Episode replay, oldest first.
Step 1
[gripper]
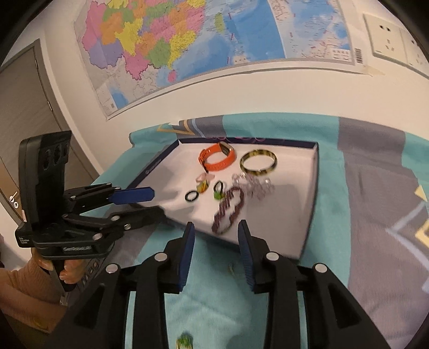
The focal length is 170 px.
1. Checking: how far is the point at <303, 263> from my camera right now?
13.5 cm
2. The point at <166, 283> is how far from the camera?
6.3 cm
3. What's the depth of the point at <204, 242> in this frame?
19.0 cm
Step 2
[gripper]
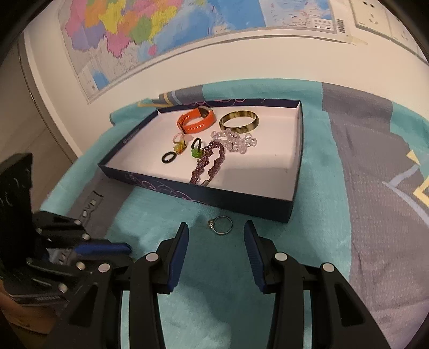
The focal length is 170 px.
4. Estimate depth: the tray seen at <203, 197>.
14.8 cm
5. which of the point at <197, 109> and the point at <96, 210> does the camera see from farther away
The point at <197, 109>
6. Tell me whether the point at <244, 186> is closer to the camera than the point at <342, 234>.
Nope
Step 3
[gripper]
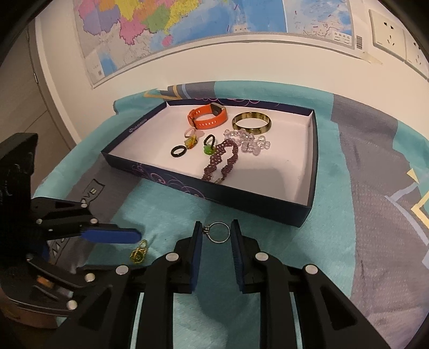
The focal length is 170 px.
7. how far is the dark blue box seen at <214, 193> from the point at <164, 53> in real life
40.7 cm
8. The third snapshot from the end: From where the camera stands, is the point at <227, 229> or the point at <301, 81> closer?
The point at <227, 229>
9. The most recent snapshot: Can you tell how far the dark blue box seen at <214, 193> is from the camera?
14.6 cm
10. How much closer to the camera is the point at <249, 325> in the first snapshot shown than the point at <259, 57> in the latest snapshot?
14.0 cm
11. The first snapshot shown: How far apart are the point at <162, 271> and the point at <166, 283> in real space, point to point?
0.8 cm
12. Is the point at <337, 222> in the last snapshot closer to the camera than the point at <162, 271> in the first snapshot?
Nope
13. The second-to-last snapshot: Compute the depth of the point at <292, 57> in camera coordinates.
21.4 cm
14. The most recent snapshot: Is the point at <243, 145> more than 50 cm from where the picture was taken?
Nope
